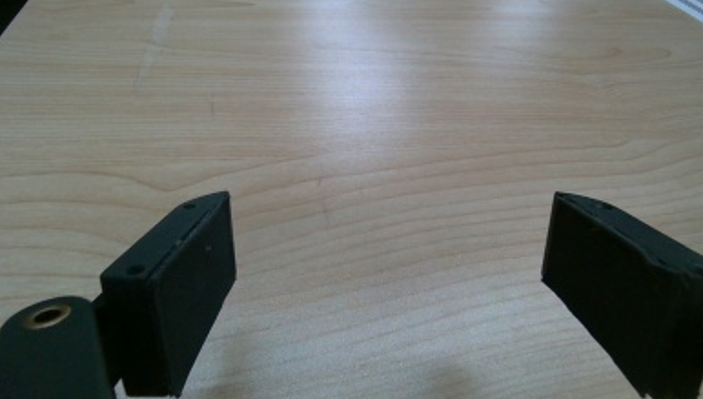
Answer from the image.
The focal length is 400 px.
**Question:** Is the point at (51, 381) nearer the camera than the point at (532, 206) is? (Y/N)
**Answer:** Y

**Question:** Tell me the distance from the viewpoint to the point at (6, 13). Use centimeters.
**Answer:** Approximately 23.2 cm.

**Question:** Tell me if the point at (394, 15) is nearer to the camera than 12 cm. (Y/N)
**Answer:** N

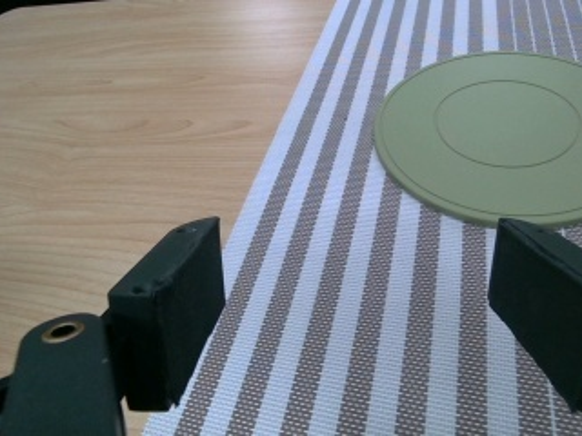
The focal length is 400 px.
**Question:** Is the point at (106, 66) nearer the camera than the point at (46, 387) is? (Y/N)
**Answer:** N

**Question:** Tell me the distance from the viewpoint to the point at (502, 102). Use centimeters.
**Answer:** Approximately 24.4 cm.

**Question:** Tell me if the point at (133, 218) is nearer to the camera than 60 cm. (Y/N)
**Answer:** Y

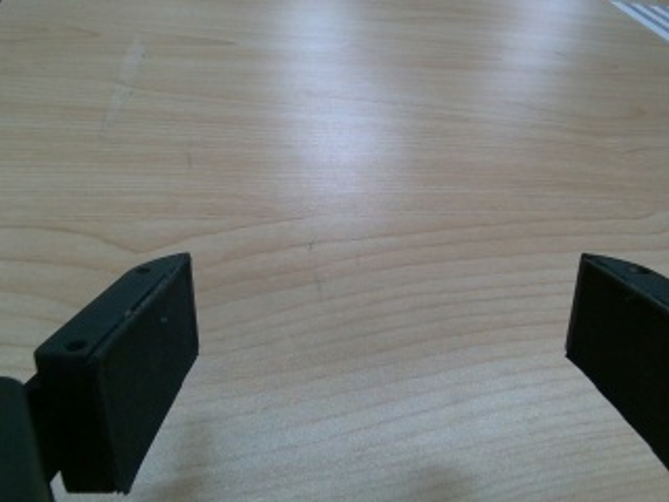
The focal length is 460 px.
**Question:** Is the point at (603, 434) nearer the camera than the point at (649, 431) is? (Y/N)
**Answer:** N

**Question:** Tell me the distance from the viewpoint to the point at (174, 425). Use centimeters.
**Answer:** Approximately 11.5 cm.

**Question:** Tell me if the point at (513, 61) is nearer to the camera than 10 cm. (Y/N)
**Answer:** N

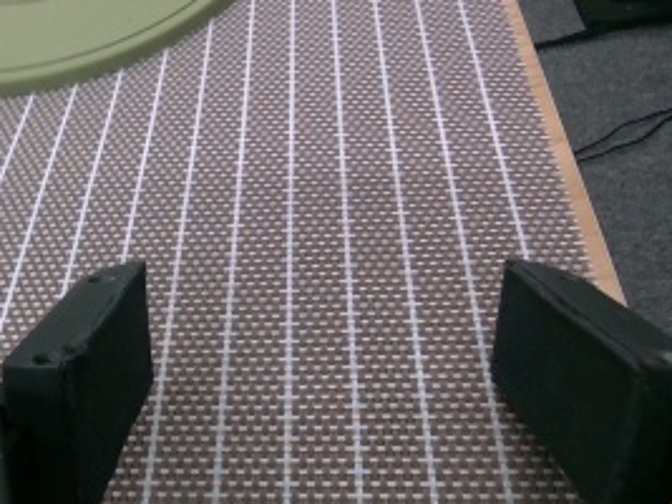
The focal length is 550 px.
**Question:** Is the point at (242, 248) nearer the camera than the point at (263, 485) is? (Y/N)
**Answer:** N

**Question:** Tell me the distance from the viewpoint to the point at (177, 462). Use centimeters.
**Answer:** Approximately 9.9 cm.

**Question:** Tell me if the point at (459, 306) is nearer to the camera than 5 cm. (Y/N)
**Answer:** N

